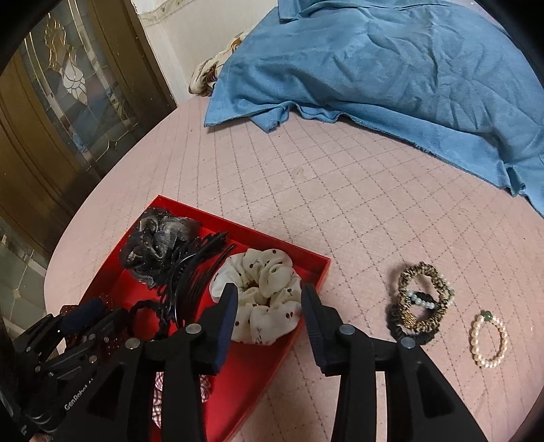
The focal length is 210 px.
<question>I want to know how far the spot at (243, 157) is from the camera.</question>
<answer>32.7 centimeters</answer>
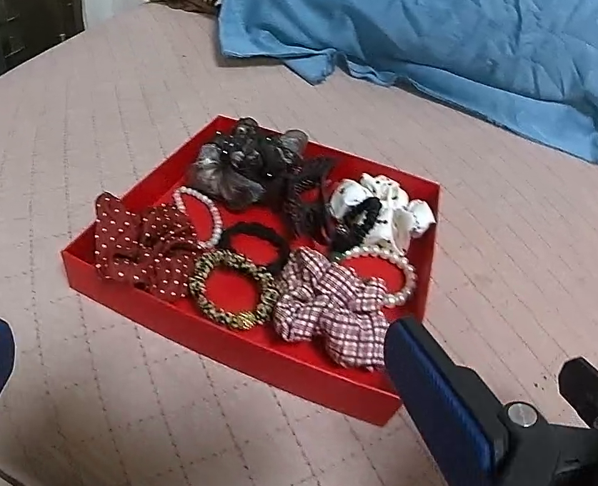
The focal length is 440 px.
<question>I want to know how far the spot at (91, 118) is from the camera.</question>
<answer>46.8 centimeters</answer>
